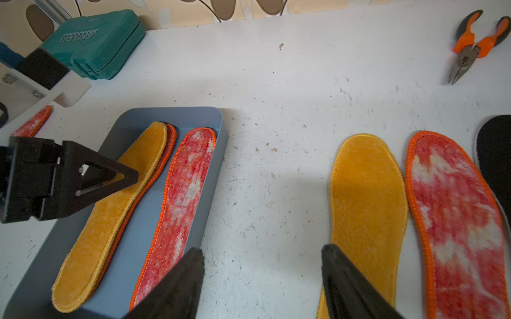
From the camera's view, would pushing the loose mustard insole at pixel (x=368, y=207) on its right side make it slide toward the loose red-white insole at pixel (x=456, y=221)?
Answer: no
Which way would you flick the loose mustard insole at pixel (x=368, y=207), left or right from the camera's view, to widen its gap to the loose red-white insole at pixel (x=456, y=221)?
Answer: left
